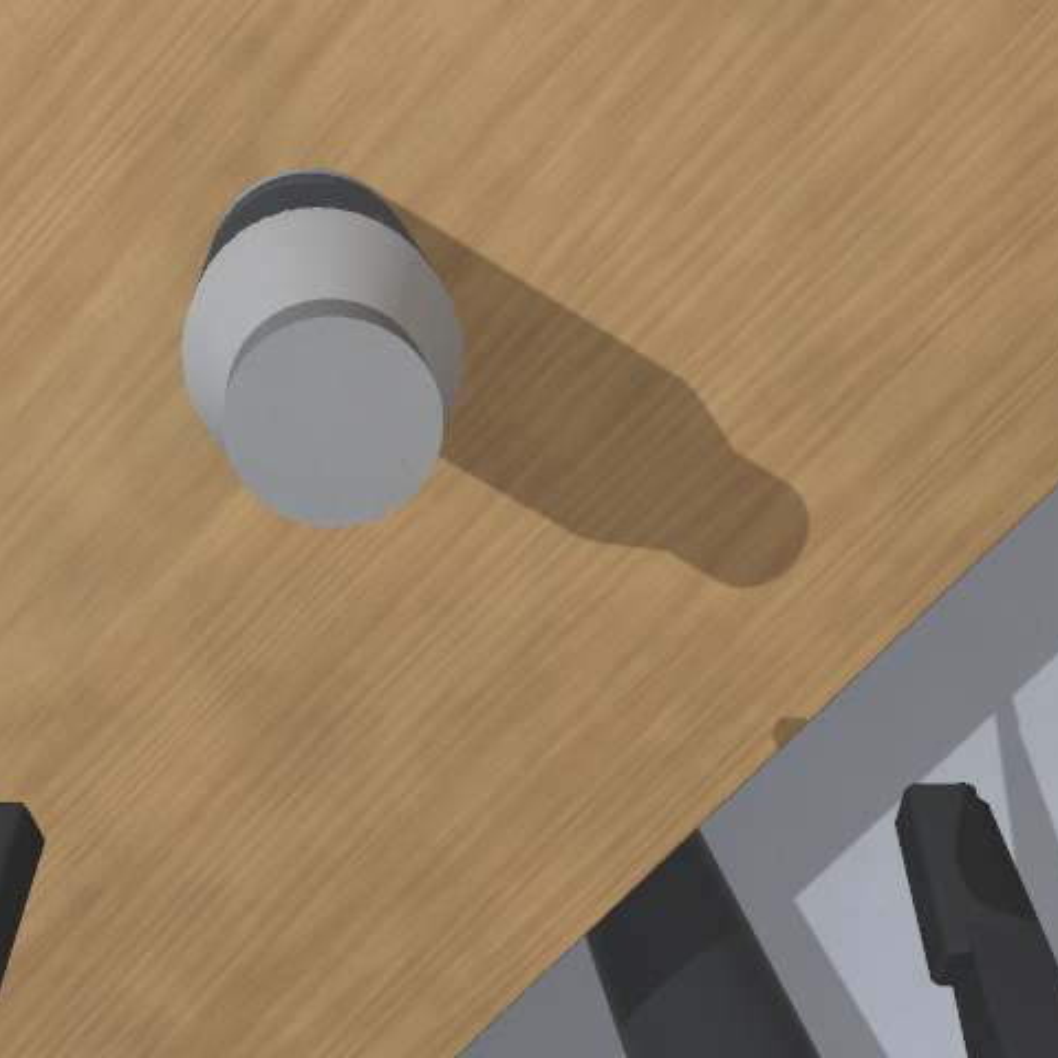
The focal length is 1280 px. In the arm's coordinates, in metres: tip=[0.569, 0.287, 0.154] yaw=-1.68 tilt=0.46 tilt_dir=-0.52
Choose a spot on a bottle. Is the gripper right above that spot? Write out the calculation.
Bottle: pixel (322, 355)
Spot straight below the gripper: (385, 476)
Gap right in the image ≈ -0.009 m
Gap up in the image ≈ 0.030 m
Image right, in the arm's axes = (cos(yaw), sin(yaw)) = (cos(-1.68), sin(-1.68)) = (-0.109, -0.994)
Image up, in the arm's axes = (-sin(yaw), cos(yaw)) = (0.994, -0.109)
Move = gap right × image right + gap up × image up = -0.009 × (-0.109, -0.994) + 0.030 × (0.994, -0.109) = (0.031, 0.006) m
Goal = tip + move = (0.569, 0.287) + (0.031, 0.006) = (0.600, 0.293) m
Distance to move = √(0.031² + 0.006²) = 0.032 m
Lined up (within 0.02 m)? 0.032 ≥ 0.02, so no
